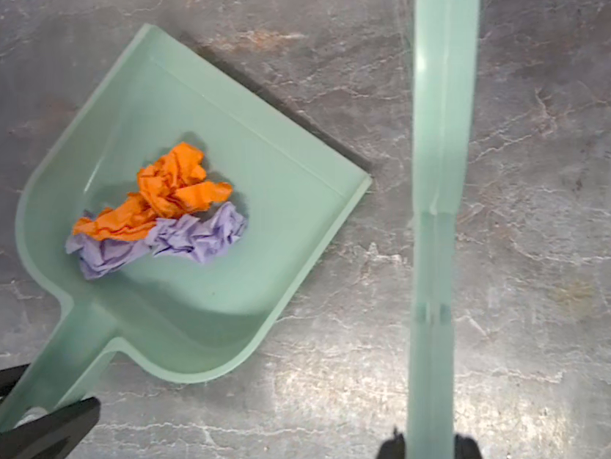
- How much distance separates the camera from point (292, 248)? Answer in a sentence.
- It's about 27.2 cm away.
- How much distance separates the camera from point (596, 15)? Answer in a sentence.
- It's about 20.6 cm away.
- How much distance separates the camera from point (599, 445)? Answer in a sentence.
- It's about 22.2 cm away.
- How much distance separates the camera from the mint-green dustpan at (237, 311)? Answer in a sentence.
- It's about 28.2 cm away.
